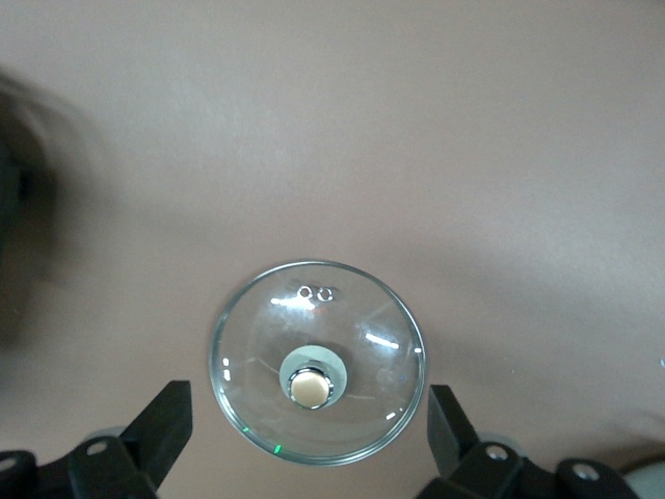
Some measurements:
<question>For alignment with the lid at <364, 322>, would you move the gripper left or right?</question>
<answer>Right.</answer>
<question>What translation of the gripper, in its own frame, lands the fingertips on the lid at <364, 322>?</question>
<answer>Right 4.1 cm, down 3.8 cm, forward 27.8 cm.</answer>
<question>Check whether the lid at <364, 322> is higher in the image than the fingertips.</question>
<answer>Yes.</answer>
